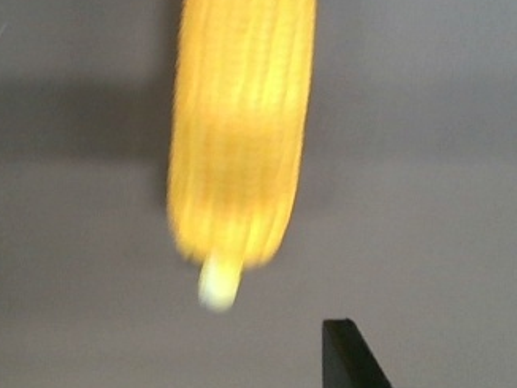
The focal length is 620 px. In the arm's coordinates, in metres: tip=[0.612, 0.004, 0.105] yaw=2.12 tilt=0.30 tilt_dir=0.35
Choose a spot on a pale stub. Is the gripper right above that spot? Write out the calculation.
Pale stub: at (221, 281)
Where the gripper would land: (166, 178)
Error right in the image ~ 0.021 m
Error up in the image ~ -0.046 m
Image right, in the arm's axes = (cos(yaw), sin(yaw)) = (cos(2.12), sin(2.12)) = (-0.522, 0.853)
Image up, in the arm's axes = (-sin(yaw), cos(yaw)) = (-0.853, -0.522)
Move = error right * image right + error up * image up = 0.021 * (-0.522, 0.853) + (-0.046) * (-0.853, -0.522) = (0.028, 0.042) m
Target = tip + move = (0.612, 0.004) + (0.028, 0.042) = (0.640, 0.046) m
Distance to move = sqrt(0.028**2 + 0.042**2) = 0.050 m
Lined up (within 0.02 m)? 0.050 >= 0.02, so no
